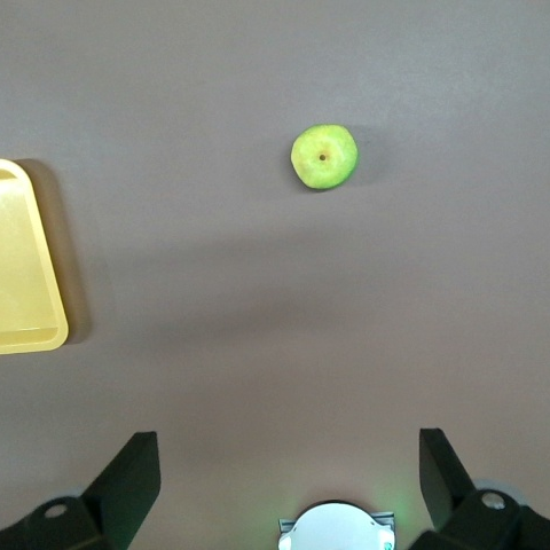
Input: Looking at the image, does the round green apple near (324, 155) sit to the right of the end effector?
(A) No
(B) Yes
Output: (B) Yes
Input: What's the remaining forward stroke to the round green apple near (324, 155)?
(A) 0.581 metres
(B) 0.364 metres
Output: (B) 0.364 metres
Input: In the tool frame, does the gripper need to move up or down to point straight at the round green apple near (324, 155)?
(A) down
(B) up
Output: (B) up
